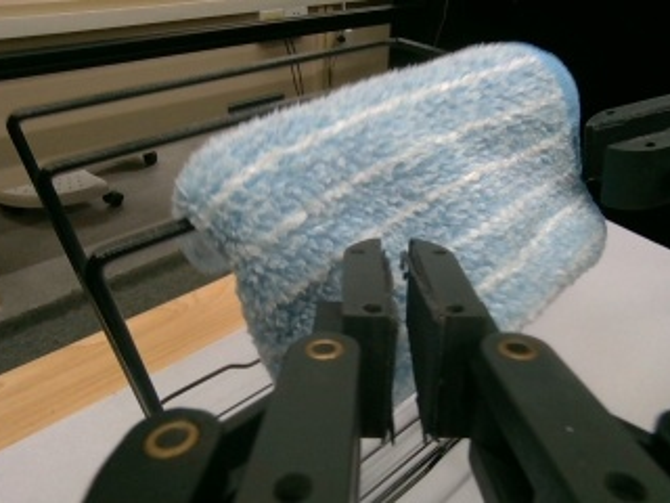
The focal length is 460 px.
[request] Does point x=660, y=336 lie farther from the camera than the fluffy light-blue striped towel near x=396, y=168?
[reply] Yes.
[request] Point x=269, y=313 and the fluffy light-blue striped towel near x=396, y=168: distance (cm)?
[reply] 6.1 centimetres.
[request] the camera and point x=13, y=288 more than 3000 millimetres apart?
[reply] No.
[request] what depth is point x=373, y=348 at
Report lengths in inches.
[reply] 3.0 inches.
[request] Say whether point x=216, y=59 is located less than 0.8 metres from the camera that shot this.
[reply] No.
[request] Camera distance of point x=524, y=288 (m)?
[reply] 0.160 metres.
